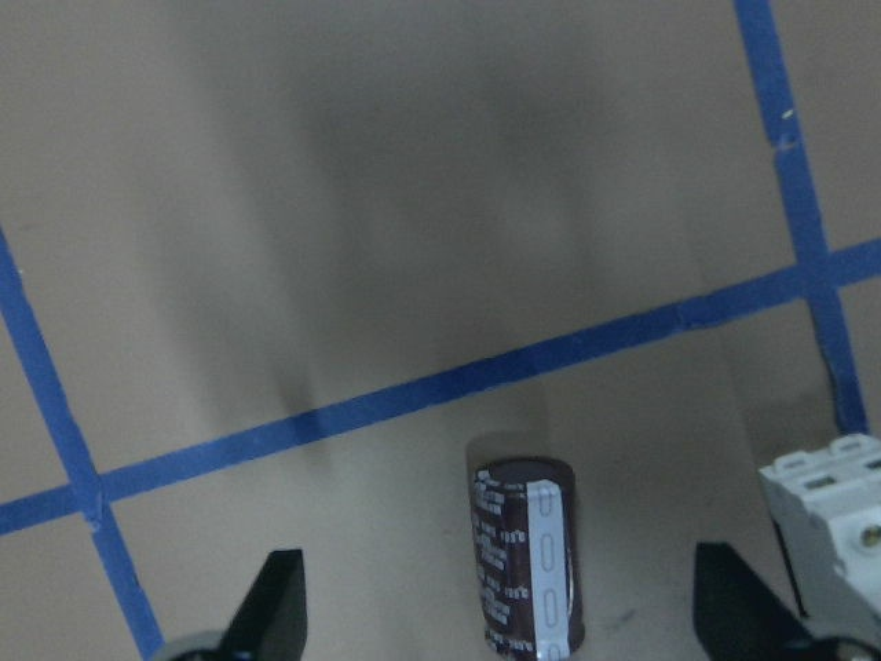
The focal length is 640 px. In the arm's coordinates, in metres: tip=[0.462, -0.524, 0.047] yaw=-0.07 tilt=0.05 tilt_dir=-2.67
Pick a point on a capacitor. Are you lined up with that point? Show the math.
Capacitor: pixel (521, 495)
Going straight down, the gripper lands at: (490, 514)
Offset right in the image ≈ 0.008 m
Offset up in the image ≈ 0.008 m
Image right, in the arm's axes = (cos(yaw), sin(yaw)) = (cos(-0.07), sin(-0.07)) = (0.998, -0.070)
Image up, in the arm's axes = (-sin(yaw), cos(yaw)) = (0.070, 0.998)
Move = offset right · image right + offset up · image up = 0.008 · (0.998, -0.070) + 0.008 · (0.070, 0.998) = (0.009, 0.007) m
New position = tip + move = (0.462, -0.524) + (0.009, 0.007) = (0.471, -0.517) m
Distance to move = √(0.009² + 0.007²) = 0.011 m
Lined up (within 0.02 m)? 0.011 < 0.02, so yes
